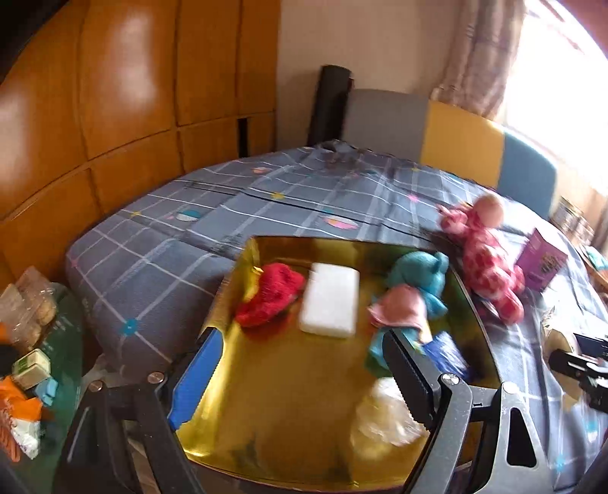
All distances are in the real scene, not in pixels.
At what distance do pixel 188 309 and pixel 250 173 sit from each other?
1.629 ft

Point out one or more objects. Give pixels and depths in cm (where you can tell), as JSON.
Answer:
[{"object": "red plush", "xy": [272, 295], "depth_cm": 24.8}, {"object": "clear crumpled bag", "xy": [388, 416]}, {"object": "pink skirt", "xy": [412, 293], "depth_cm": 23.5}, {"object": "white block", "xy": [331, 304], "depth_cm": 25.0}, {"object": "blue packet", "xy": [445, 353], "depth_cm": 18.9}, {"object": "tray", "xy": [274, 380], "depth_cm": 20.2}]

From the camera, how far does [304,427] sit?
166mm

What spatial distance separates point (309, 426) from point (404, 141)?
1033 millimetres

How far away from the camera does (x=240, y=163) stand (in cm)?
72.8

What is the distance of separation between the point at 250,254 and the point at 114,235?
36.6cm

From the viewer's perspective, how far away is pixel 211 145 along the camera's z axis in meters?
0.882

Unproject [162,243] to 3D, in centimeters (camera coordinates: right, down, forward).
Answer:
(-25.2, -3.9, 36.8)

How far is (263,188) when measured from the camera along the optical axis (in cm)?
55.0

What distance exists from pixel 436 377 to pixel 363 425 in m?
0.123

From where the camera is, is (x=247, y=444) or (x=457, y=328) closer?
(x=247, y=444)

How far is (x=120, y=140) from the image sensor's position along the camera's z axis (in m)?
0.484

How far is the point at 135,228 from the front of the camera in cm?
40.9

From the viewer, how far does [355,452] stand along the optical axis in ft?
0.480

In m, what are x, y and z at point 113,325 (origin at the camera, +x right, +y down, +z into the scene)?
(-0.255, 0.081, 0.232)

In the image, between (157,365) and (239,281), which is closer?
(157,365)

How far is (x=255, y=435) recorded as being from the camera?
157mm

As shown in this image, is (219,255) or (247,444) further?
(219,255)
